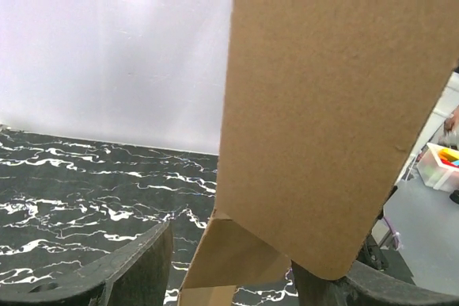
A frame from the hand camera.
<question>Which side of the fingers is the cardboard at x=336, y=82 on, and how far over? No need to be exact.</question>
<answer>1 in right</answer>
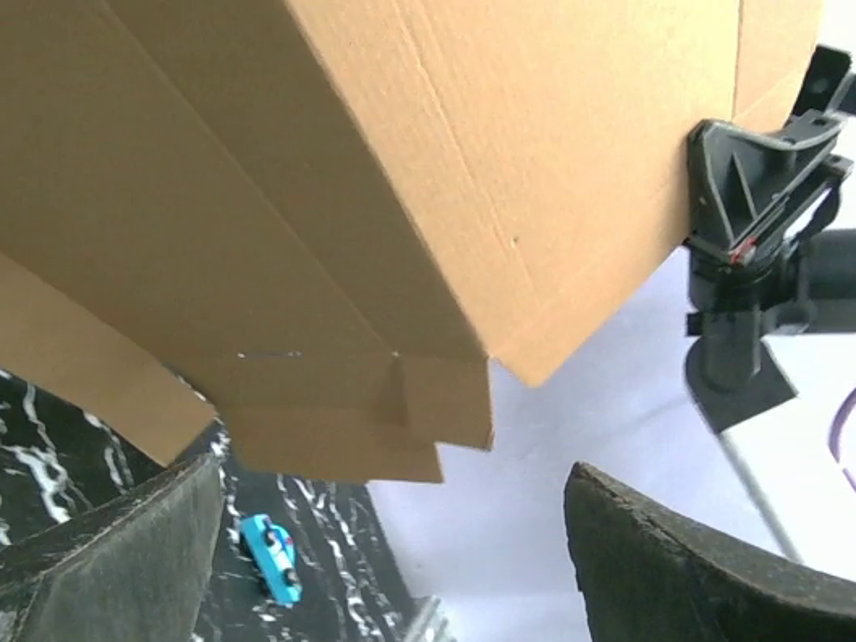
<question>Which side of the fingers is the little blue toy car at x=266, y=540 on, and how far over? No need to be exact.</question>
<answer>4 in left</answer>
